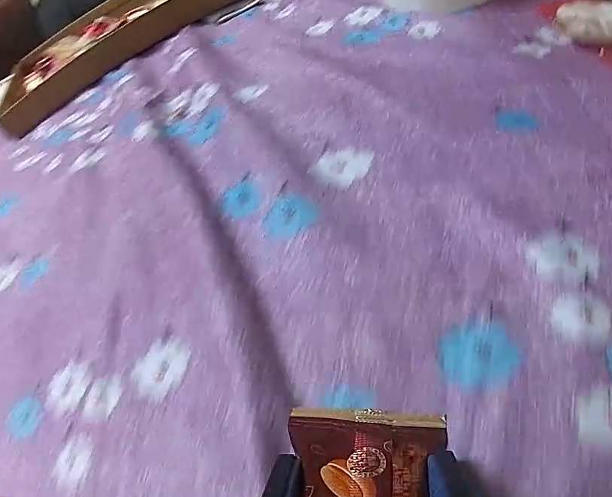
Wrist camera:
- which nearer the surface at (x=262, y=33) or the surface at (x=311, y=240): surface at (x=311, y=240)
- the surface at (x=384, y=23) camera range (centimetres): 30
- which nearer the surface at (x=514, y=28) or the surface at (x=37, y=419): surface at (x=37, y=419)
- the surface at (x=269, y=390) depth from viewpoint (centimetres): 15
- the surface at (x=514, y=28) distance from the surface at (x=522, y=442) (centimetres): 27
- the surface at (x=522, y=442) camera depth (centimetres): 11
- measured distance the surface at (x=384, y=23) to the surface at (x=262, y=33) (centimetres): 10
